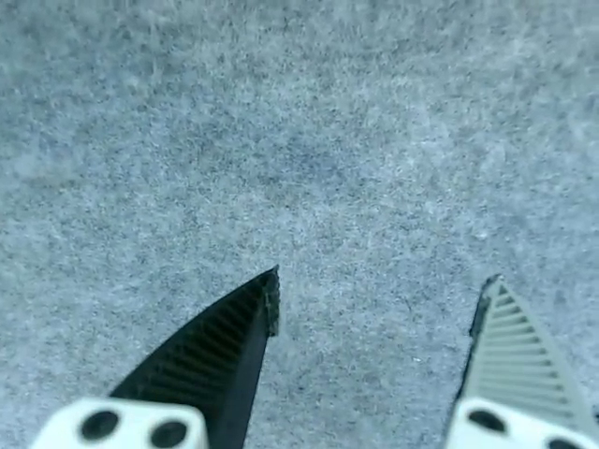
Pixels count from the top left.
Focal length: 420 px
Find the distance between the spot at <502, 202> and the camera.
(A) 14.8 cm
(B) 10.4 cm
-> A
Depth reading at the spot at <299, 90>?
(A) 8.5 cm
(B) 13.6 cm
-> B
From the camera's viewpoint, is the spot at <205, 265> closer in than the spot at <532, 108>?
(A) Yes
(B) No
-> B
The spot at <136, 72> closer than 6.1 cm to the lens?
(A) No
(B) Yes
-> A
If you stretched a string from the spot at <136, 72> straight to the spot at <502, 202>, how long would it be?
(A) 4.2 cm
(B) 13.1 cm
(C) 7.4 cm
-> B
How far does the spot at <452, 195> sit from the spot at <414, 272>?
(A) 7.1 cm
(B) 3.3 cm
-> B
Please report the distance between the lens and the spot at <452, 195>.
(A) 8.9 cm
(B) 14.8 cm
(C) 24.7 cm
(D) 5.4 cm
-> B
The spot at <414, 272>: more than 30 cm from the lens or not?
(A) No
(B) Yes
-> A
